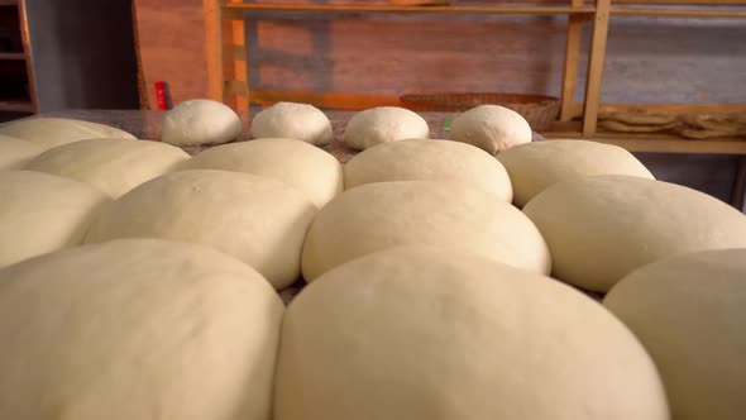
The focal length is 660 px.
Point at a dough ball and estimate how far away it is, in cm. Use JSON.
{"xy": [420, 224], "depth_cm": 62.6}
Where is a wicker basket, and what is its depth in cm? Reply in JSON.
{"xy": [467, 101], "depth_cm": 165.2}
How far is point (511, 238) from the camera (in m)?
0.64
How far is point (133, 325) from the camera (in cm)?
51.8
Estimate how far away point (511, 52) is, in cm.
181.4
